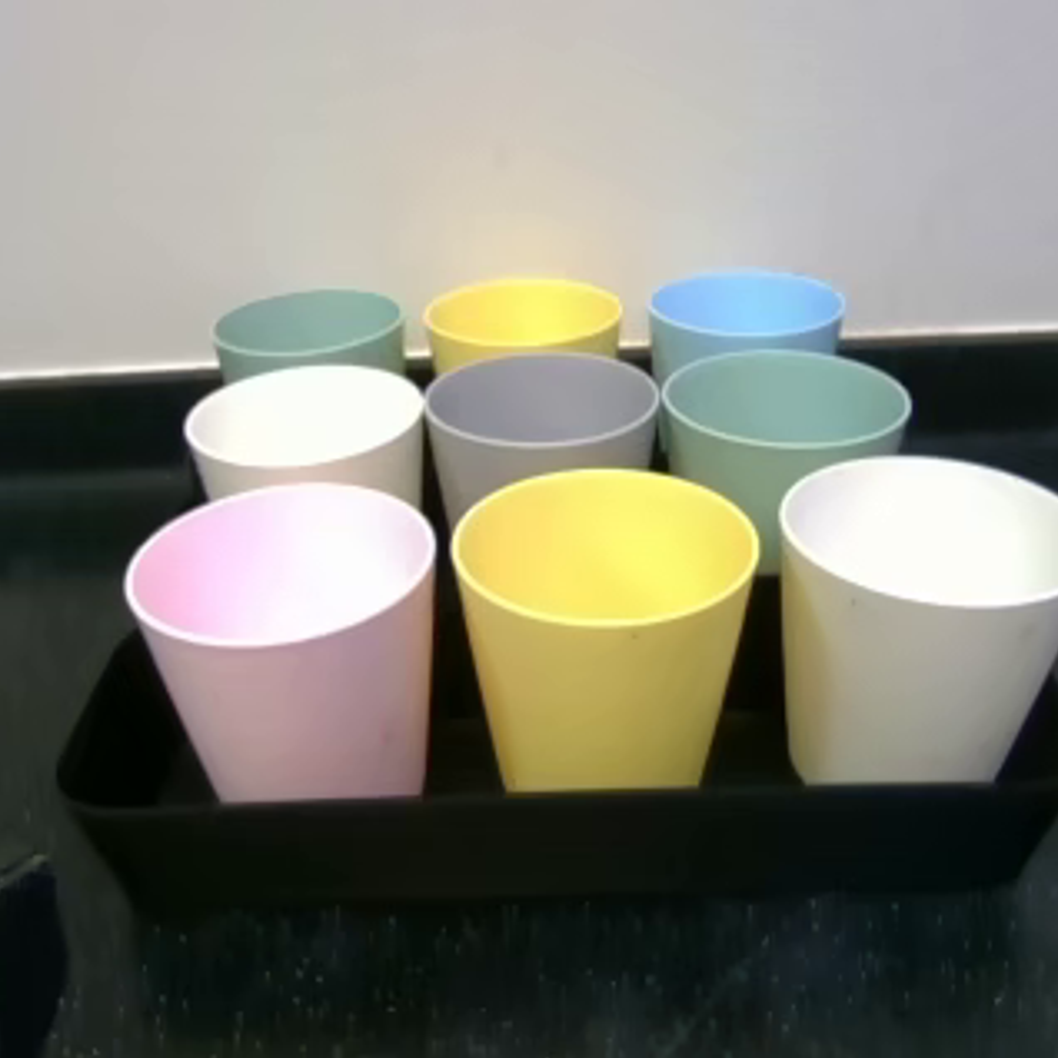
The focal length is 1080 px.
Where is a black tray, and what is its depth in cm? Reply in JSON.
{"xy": [573, 846], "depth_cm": 27.0}
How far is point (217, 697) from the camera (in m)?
0.252
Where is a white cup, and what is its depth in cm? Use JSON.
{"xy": [936, 617], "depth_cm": 23.8}
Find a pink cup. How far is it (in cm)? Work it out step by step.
Position in the image: (281, 643)
Edge pixels: (150, 648), (429, 637)
Apparent span = sqrt((429 - 150)^2 + (648 - 637)^2) = 279 px
Real span ≈ 6.5 cm
Distance from the camera = focal length * real span / apparent span = 1080 * 6.5 / 279 = 25.2 cm
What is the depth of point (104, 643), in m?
0.397
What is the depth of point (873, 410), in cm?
33.8
